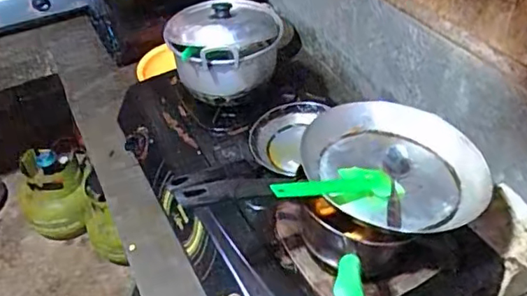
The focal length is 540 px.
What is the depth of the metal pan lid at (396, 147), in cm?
73.3
